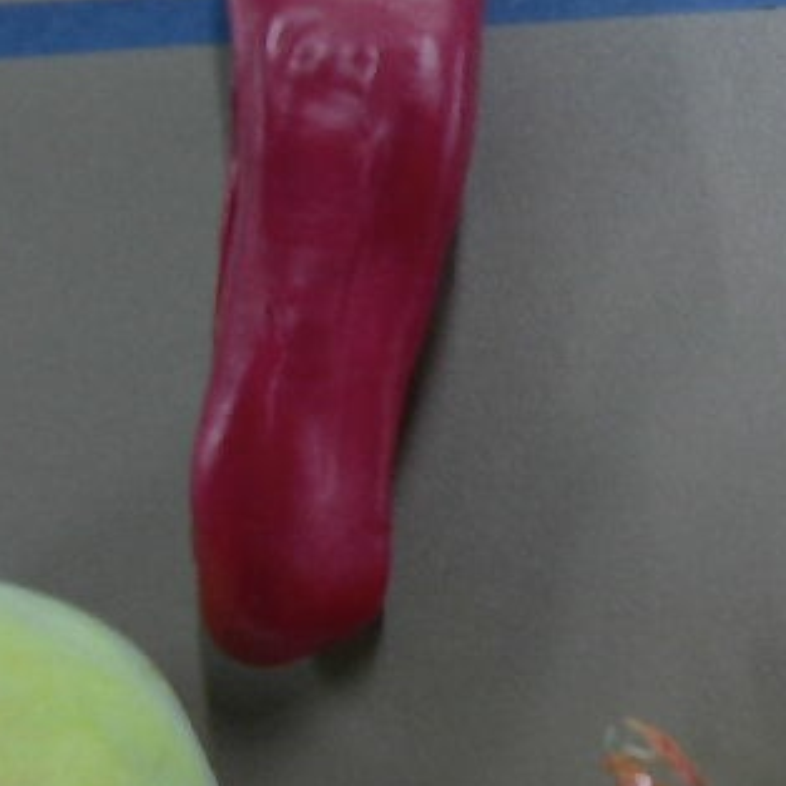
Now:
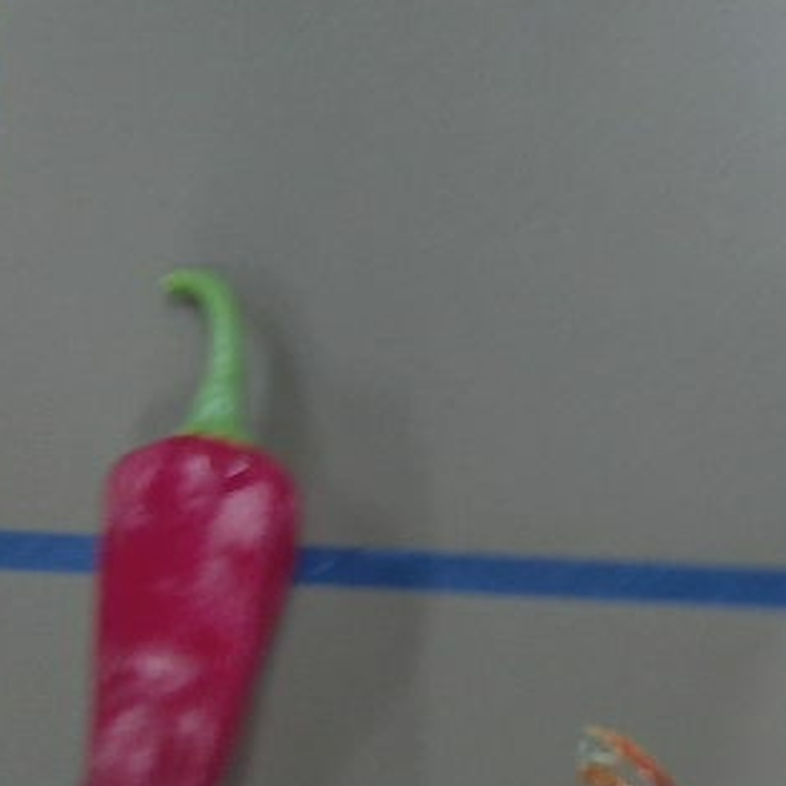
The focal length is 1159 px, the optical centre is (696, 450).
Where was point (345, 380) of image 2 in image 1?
out of view
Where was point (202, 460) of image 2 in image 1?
out of view
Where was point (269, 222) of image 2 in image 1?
out of view
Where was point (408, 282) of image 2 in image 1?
out of view
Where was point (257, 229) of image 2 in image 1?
out of view
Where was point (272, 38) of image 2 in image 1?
out of view
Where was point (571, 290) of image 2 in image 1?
out of view
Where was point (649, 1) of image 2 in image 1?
out of view
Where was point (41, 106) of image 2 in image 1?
out of view
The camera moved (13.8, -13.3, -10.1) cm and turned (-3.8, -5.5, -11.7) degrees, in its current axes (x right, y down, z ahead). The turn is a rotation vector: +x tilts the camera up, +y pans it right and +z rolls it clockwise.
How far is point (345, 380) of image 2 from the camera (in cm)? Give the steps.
Same point in image 1: out of view, so can't triangulate
Depth ≈ 29.9 cm
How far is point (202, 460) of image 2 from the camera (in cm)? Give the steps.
Same point in image 1: out of view, so can't triangulate
Depth ≈ 29.0 cm
